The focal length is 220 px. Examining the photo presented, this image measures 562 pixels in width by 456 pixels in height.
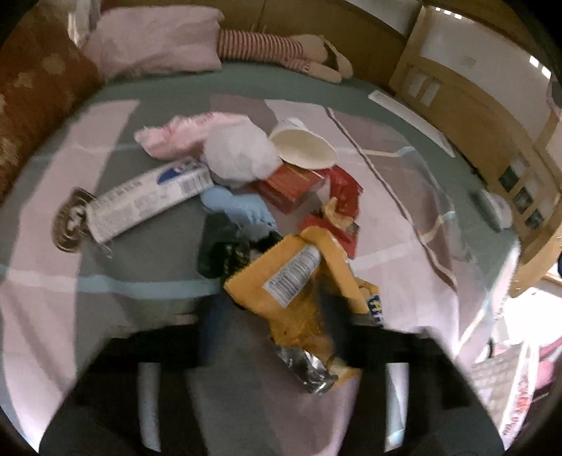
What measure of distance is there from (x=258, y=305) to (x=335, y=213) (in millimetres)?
147

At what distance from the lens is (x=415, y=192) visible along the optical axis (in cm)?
34.6

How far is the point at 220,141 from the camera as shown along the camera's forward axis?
0.609ft

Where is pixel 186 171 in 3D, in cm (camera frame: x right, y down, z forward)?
(-8.6, -5.5, 19.9)

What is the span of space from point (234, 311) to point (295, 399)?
88 millimetres

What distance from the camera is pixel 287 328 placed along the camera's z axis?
11.0 centimetres

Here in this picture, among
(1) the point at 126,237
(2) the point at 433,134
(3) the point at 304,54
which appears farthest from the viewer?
(2) the point at 433,134

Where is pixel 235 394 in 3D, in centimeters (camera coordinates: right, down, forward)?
(-2.7, 12.1, 11.9)

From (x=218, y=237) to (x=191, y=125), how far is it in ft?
0.537

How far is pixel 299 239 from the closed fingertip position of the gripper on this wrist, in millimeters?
31

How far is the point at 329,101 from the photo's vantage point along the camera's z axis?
1.781 feet

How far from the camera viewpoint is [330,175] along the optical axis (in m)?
0.235

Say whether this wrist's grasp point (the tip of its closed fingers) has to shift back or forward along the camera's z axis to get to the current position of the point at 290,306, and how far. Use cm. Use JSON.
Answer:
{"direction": "back", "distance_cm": 1.9}

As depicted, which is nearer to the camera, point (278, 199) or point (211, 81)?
point (278, 199)

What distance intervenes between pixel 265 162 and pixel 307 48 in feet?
2.889

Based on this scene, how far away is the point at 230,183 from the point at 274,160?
0.049m

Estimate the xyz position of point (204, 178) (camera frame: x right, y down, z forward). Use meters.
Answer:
(-0.069, -0.049, 0.207)

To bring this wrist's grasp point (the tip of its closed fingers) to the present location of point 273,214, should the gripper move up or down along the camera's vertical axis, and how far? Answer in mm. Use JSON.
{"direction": "up", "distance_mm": 47}

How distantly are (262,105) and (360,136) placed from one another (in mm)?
221

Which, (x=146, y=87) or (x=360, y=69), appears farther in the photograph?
(x=360, y=69)

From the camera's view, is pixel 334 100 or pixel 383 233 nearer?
pixel 383 233

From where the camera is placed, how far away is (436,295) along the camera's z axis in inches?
8.36

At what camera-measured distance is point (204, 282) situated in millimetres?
169

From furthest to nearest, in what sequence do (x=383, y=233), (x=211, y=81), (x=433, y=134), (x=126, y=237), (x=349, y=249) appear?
(x=433, y=134)
(x=211, y=81)
(x=383, y=233)
(x=349, y=249)
(x=126, y=237)

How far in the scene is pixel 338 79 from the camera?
29.32 inches

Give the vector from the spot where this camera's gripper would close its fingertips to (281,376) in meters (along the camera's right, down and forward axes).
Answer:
(0.007, 0.079, 0.005)

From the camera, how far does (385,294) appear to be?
20.2 centimetres
